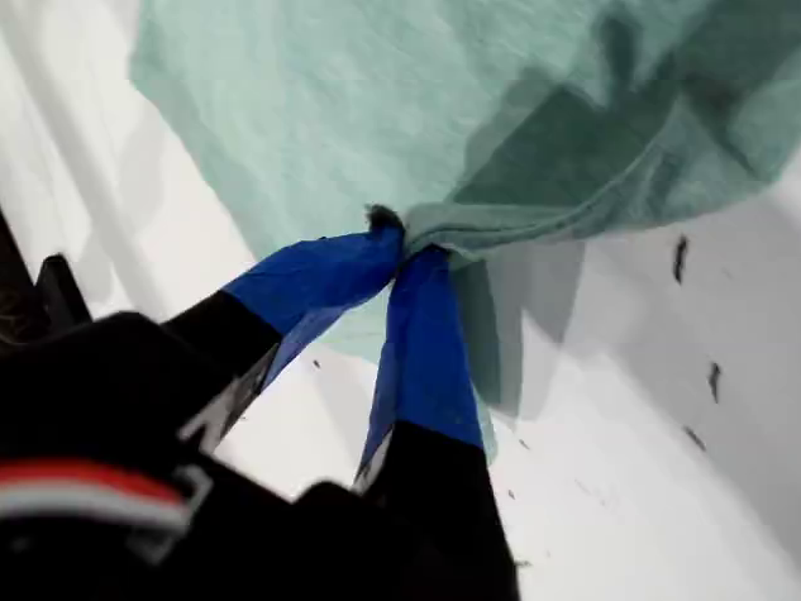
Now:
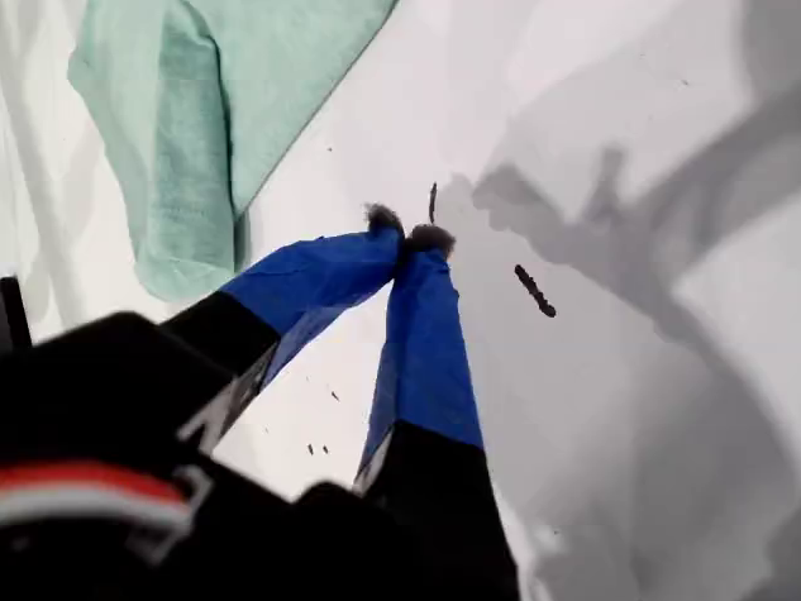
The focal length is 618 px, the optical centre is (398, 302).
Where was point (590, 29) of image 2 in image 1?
out of view
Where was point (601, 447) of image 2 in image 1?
out of view
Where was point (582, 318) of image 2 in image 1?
out of view
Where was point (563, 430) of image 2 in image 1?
out of view
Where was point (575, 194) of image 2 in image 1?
out of view
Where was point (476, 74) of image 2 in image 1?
out of view
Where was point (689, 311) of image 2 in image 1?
out of view
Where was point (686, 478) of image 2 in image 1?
out of view
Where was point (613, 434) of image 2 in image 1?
out of view
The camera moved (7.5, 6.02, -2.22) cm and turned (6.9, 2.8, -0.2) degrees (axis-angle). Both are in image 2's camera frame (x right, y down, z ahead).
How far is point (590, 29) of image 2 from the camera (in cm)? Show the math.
Match in image 1: out of view, so can't triangulate
Depth by eye: about 13.7 cm
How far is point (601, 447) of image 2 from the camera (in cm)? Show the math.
Match in image 1: out of view, so can't triangulate
Depth by eye: about 16.0 cm
